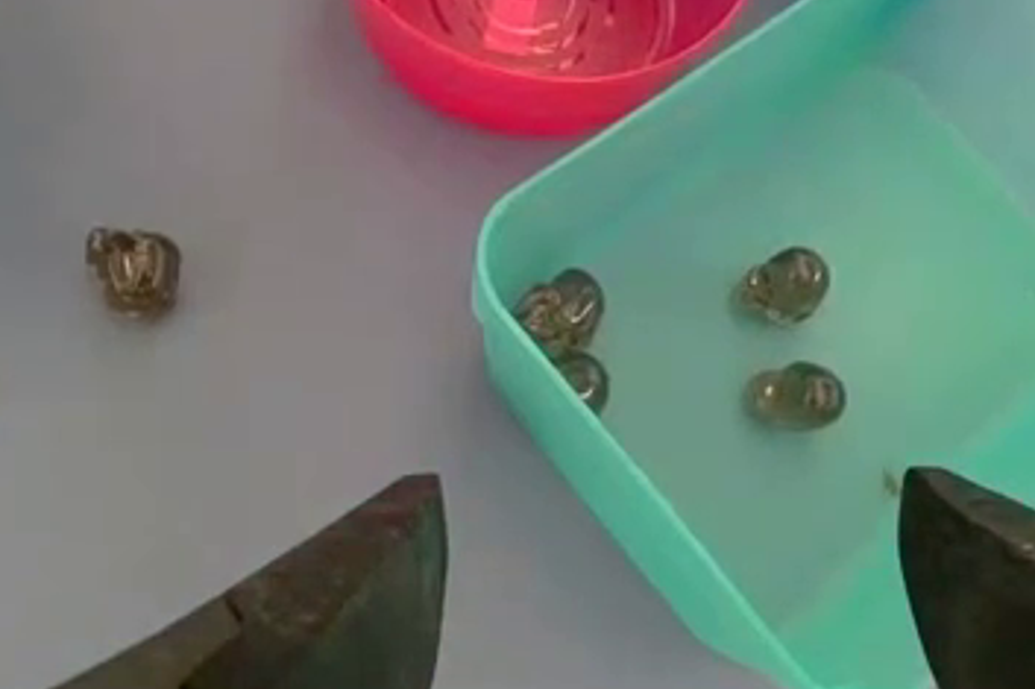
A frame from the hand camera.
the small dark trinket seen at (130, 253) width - 1.9 centimeters
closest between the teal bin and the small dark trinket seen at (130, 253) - The small dark trinket
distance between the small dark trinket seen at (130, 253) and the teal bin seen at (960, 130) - 24.3 centimeters
